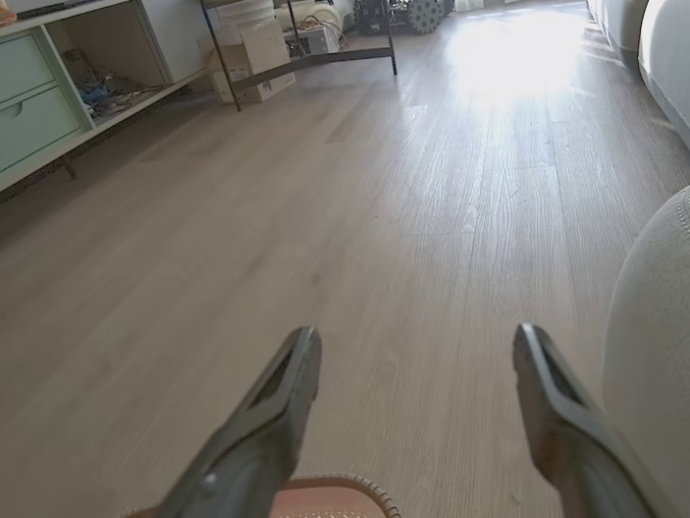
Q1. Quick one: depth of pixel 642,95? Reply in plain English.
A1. The distance from the camera to pixel 642,95 is 1.35m.

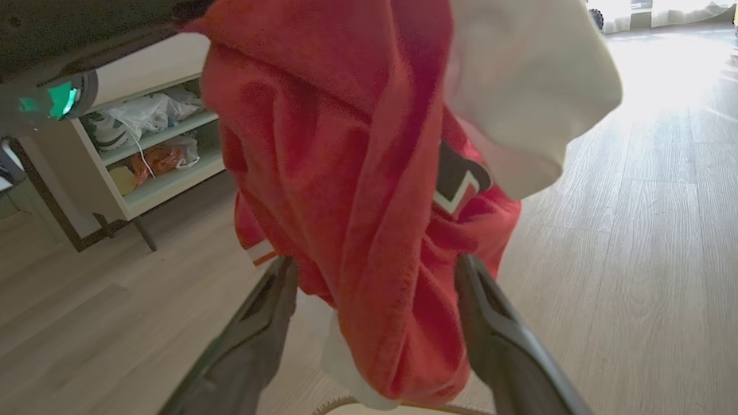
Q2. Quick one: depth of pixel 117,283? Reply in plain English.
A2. The distance from the camera to pixel 117,283 is 1.22m.

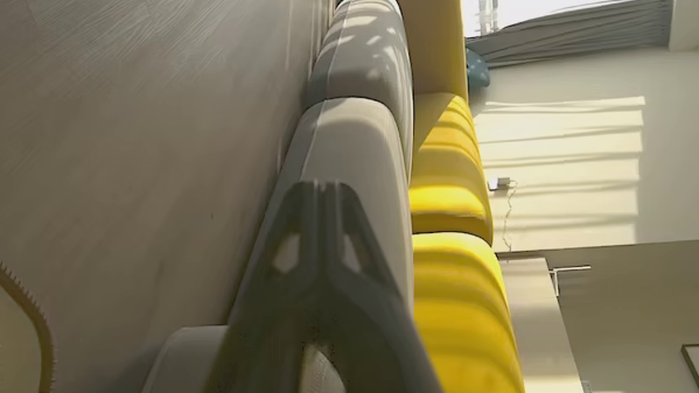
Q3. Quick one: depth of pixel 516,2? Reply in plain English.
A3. The distance from the camera to pixel 516,2 is 3.90m.

